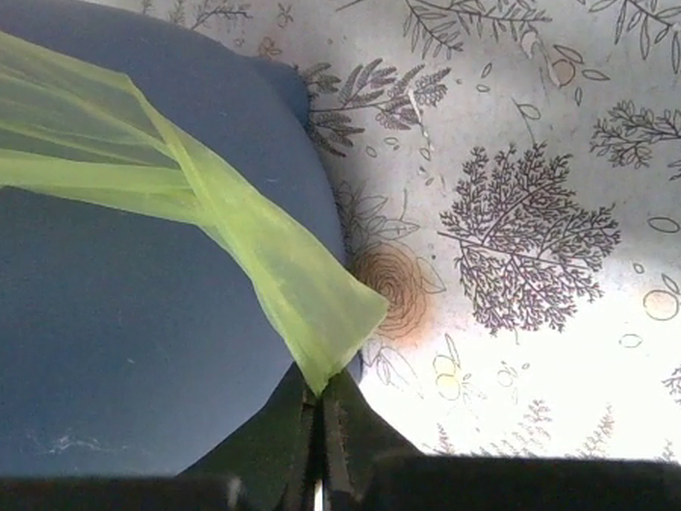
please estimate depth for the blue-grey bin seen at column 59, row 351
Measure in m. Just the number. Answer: 0.119
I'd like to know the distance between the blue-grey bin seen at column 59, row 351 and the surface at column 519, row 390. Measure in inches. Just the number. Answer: 5.9
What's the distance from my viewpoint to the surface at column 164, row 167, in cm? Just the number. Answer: 14.1
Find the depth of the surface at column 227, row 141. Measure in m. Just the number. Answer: 0.166
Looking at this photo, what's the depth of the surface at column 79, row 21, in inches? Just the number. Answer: 5.8
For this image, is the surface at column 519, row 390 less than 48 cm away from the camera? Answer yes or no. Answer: Yes
